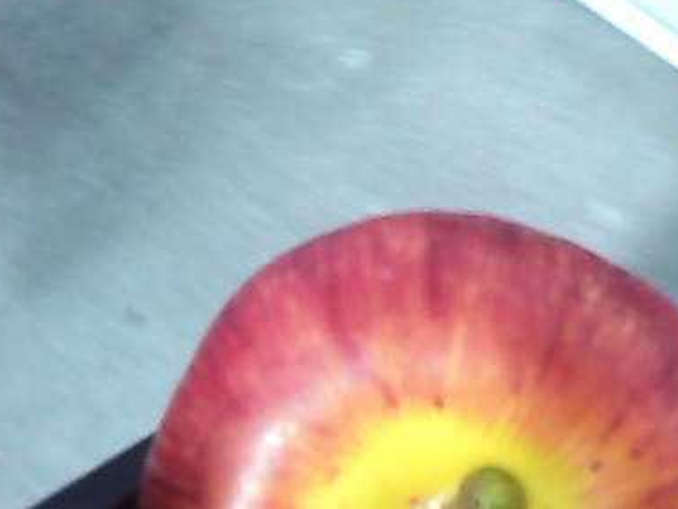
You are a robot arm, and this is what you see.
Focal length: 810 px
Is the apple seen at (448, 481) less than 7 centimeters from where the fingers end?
yes
